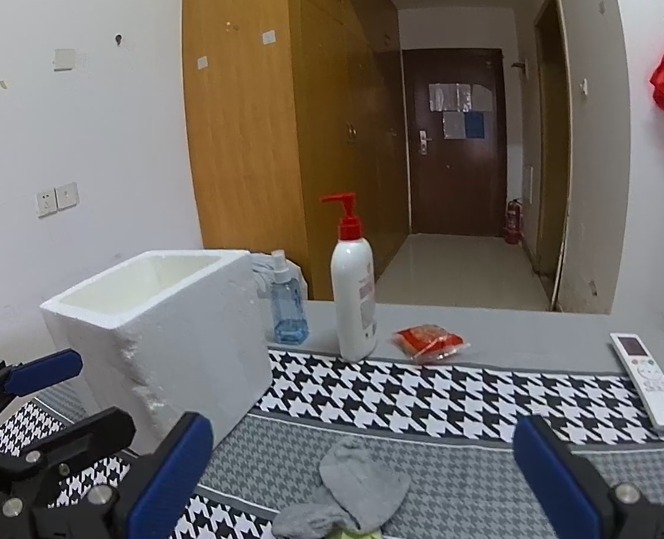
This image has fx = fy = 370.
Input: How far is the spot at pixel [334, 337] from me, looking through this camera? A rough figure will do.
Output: 50 centimetres
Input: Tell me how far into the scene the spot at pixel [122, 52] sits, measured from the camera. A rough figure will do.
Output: 114 centimetres
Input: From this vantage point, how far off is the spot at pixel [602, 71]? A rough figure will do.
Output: 103 centimetres
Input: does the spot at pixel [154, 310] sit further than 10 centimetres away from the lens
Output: yes
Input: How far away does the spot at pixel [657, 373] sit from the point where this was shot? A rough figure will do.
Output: 28 centimetres
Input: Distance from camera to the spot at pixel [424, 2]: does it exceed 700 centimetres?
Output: no
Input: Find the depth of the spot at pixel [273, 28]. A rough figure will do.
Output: 129 centimetres
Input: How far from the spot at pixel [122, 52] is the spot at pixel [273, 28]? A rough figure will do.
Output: 65 centimetres
